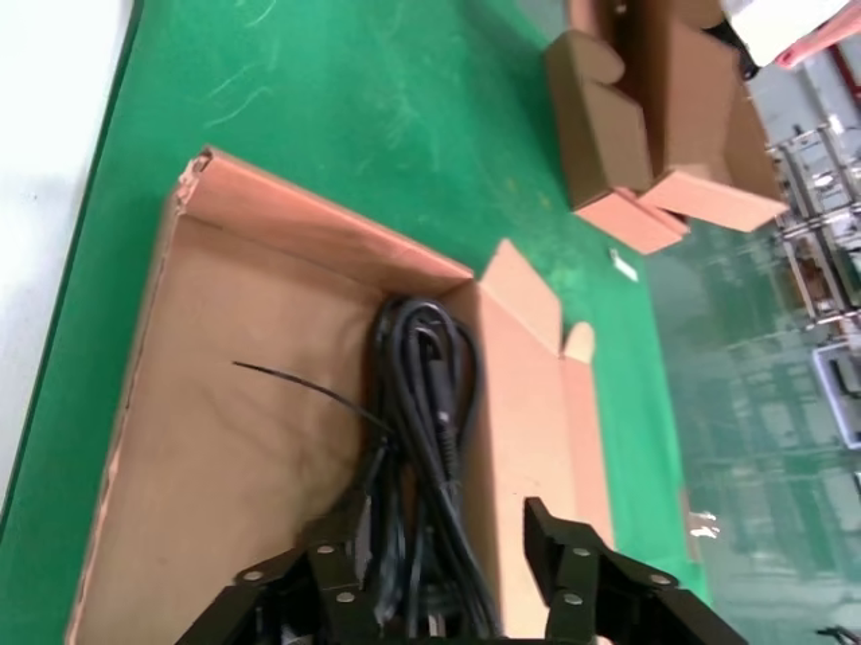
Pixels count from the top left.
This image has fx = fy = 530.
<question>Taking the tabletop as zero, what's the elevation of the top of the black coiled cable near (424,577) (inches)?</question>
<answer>2.4 inches</answer>
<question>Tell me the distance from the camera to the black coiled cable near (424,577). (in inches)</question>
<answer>9.9 inches</answer>
